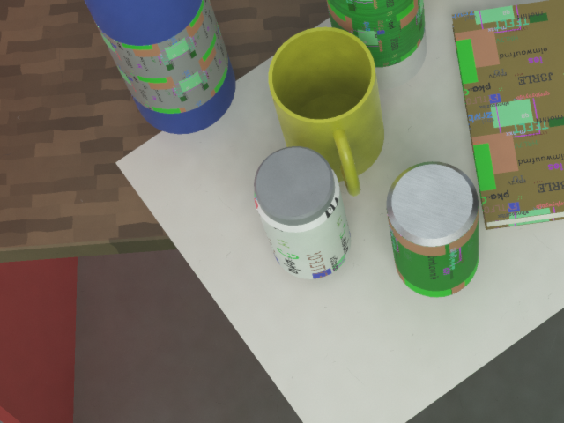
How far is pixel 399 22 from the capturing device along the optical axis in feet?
3.60

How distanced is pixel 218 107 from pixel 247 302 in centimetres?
17.0

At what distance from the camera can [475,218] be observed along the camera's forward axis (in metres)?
1.01

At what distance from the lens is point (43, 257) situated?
120.0 centimetres

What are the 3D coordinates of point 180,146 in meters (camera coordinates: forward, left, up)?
(1.196, 0.086, 0.055)

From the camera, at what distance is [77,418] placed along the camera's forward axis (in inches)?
75.03

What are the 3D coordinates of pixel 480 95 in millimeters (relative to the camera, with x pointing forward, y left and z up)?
(1159, -162, 95)

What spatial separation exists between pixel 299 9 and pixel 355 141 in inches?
7.02

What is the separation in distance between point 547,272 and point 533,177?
77mm

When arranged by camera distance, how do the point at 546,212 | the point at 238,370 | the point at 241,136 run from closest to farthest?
the point at 546,212 → the point at 241,136 → the point at 238,370

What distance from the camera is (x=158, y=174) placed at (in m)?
1.19

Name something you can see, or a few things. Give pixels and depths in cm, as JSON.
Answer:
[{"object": "jar", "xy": [302, 211], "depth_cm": 101.9}]

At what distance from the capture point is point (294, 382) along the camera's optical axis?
1.11 metres

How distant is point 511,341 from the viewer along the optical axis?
109.6 cm

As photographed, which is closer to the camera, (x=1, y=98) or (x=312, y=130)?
(x=312, y=130)

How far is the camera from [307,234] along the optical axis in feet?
3.42

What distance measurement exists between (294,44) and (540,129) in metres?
0.21

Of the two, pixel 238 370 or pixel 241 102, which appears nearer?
pixel 241 102
